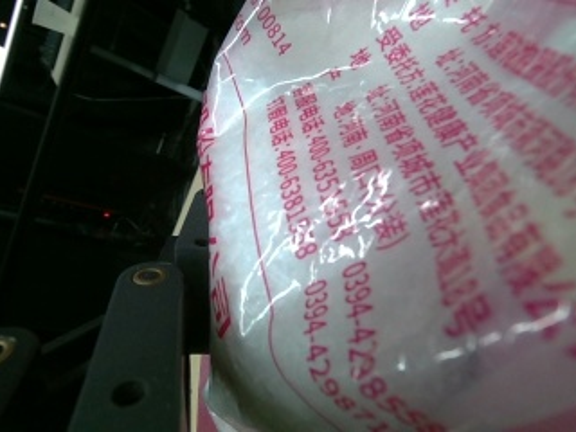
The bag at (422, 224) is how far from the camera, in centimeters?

6 centimeters.

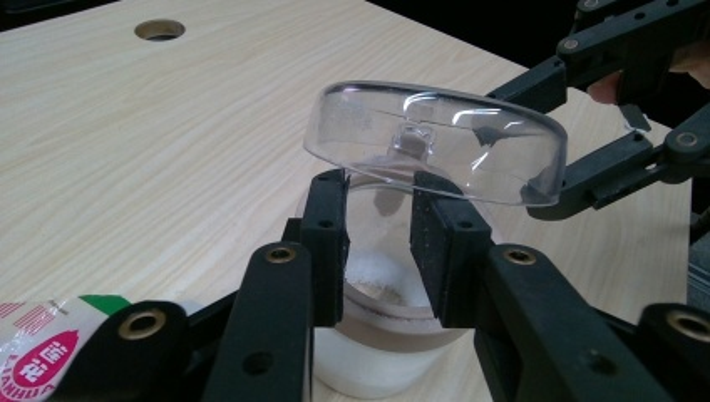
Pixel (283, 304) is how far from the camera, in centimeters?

6 centimeters.

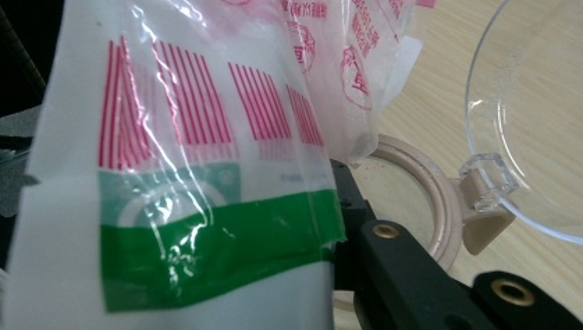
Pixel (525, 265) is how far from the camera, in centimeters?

19 centimeters.

